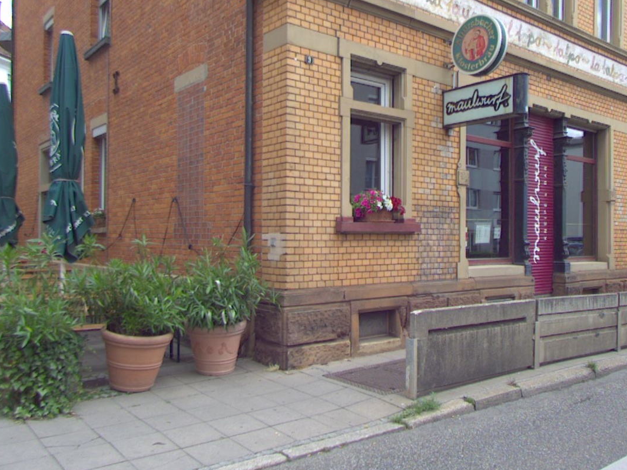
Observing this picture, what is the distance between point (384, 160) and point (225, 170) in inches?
84.9

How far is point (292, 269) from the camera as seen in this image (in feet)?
22.1

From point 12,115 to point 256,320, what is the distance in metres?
5.88

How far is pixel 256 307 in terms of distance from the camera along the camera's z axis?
7.08 meters

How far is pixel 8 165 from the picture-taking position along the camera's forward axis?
9.64 m

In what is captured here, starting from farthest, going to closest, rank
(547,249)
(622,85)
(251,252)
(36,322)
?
(622,85)
(547,249)
(251,252)
(36,322)

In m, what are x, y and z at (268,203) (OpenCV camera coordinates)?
(-0.54, -0.37, 7.04)

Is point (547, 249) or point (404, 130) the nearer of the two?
point (404, 130)

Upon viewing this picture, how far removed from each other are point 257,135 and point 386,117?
1.77 metres

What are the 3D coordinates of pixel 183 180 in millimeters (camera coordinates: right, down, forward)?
(-1949, -796, 8862)

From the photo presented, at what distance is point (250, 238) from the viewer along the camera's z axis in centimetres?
705

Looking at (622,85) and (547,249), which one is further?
(622,85)

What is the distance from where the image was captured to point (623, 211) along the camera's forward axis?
467 inches

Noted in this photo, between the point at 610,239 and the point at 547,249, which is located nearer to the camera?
the point at 547,249

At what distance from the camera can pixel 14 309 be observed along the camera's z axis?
5034mm

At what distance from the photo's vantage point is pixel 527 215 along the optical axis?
383 inches

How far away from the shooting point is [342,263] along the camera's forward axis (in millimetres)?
7172

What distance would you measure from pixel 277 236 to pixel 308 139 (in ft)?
3.77

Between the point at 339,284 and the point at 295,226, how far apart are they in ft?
3.06

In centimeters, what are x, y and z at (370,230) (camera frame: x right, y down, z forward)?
(73, -6, 742)

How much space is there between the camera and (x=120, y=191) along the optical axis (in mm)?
11000

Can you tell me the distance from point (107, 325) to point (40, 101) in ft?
40.3

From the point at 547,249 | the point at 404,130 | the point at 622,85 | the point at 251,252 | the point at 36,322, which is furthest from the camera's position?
the point at 622,85
